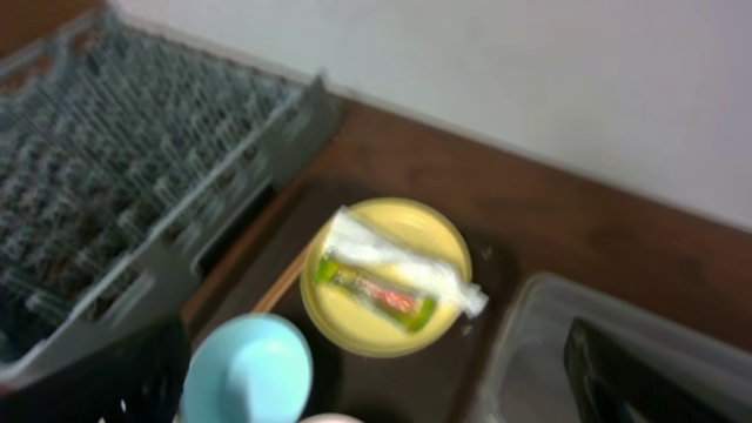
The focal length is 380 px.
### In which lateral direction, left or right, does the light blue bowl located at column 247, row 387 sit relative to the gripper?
left

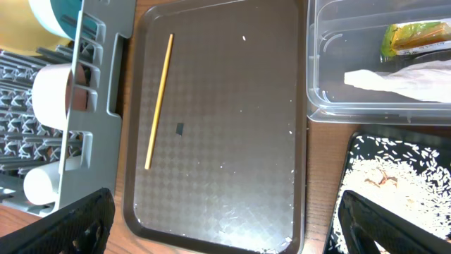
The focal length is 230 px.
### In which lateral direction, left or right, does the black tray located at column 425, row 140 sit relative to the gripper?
right

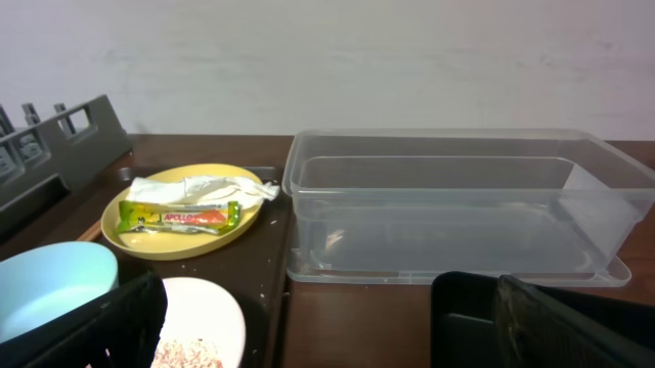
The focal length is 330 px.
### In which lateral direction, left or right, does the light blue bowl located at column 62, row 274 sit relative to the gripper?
left

